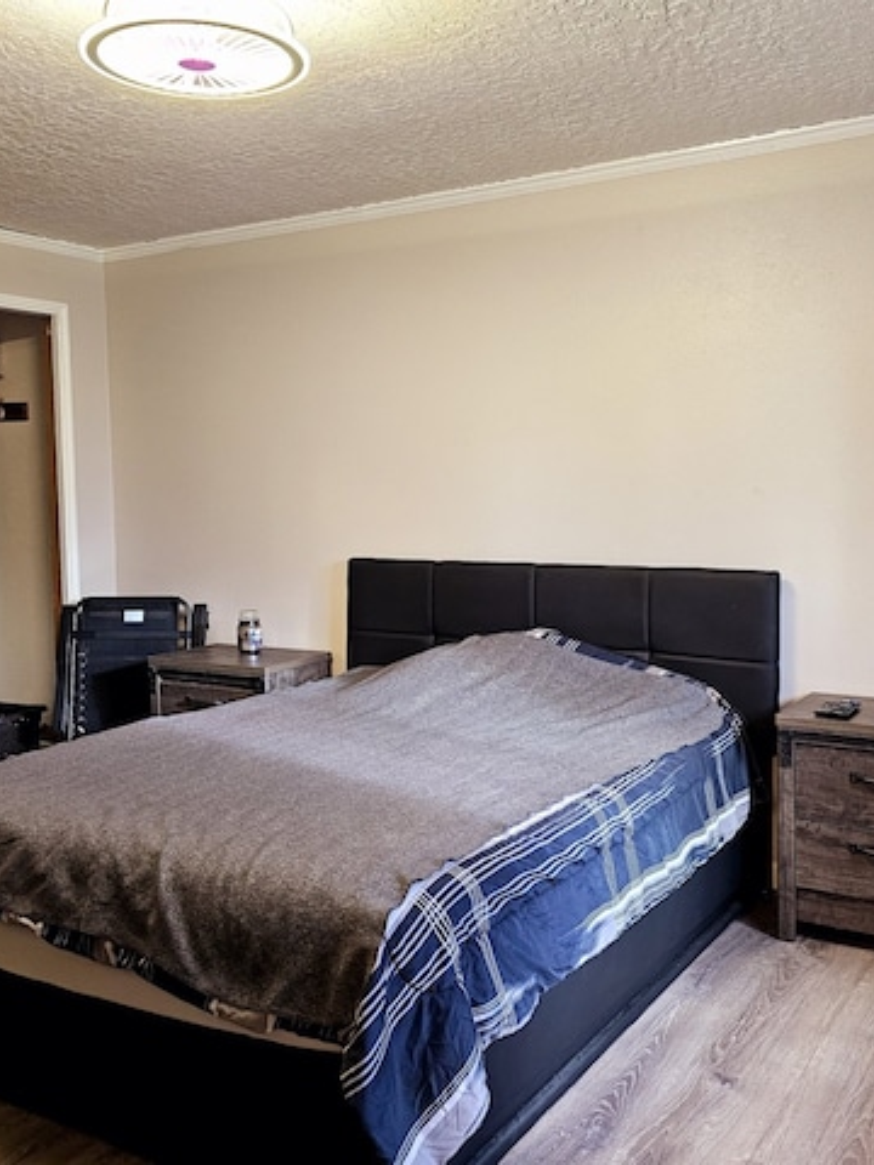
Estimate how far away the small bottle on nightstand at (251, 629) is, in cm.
453.9
